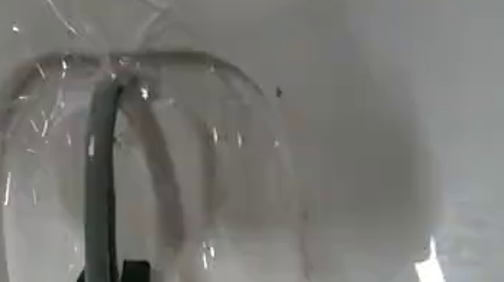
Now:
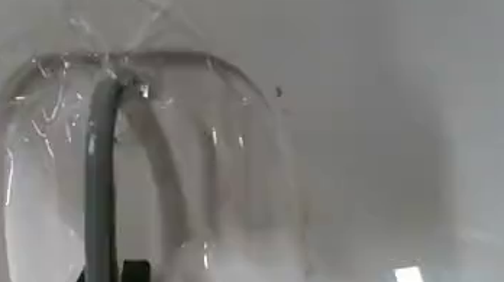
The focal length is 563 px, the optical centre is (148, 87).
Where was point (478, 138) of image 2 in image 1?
[444, 225]
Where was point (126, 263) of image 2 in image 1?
on the gripper
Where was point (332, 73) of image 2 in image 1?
[310, 169]
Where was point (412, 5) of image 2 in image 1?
[380, 108]
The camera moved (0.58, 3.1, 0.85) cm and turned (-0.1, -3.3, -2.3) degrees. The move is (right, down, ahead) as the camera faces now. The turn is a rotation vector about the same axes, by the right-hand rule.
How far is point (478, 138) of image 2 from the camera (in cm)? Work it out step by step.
Match in image 1: (444, 225)
Lens distortion: small
With the camera's turn undone = (444, 225) rotated by (0.1, 3.3, 2.3) degrees = (481, 241)
Disparity in y = 241 - 138 = 103 px
Pixels from centre = 241 - 87 = 154 px
Depth = (focal length * move down - pixels from centre * move ahead) / disparity = (563 * 3.1 - 154 * 0.85) / 103 = (1745.3 - 130.9) / 103 = 1614.4 / 103 = 15.7 cm
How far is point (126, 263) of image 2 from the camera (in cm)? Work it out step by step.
Match in image 1: it moves with the camera, so can't triangulate
Depth ≈ 14.2 cm
